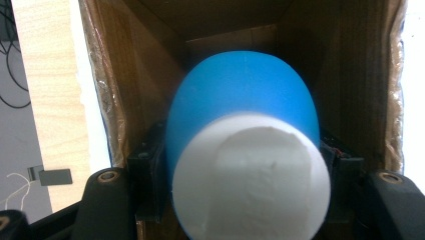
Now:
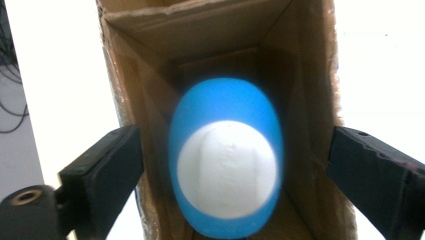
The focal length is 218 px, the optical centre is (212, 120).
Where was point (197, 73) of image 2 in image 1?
[207, 51]
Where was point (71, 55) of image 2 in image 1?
[72, 25]
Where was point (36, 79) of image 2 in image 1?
[35, 50]
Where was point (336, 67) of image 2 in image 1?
[400, 27]
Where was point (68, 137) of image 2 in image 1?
[67, 114]
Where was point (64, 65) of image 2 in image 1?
[64, 36]
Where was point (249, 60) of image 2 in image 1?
[266, 39]
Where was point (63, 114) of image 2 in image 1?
[62, 89]
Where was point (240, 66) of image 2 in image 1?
[255, 45]
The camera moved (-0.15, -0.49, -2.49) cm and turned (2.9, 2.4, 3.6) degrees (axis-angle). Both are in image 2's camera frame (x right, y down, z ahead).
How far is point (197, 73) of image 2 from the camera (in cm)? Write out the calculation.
Match in image 1: (207, 51)
Lens distortion: small
Corrected for the turn = (207, 51) rotated by (-2.9, -2.4, -3.6) degrees = (194, 64)
Parallax in y = 64 - 73 = -9 px, too small to triangulate
Depth ~ 25.6 cm
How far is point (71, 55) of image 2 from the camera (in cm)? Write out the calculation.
Match in image 1: (72, 25)
Lens distortion: small
Corrected for the turn = (72, 25) rotated by (-2.9, -2.4, -3.6) degrees = (56, 45)
Parallax in x = 56 - 71 = -15 px
Pixels from centre = 56 - 212 = -156 px
Depth = (focal length * move right - pixels from centre * move ahead) / parallax = (218 * (-0.15) - (-156) * (-2.49)) / (-15) = (-32.7 - 388.44) / (-15) = -421.14 / (-15) = 28.1 cm
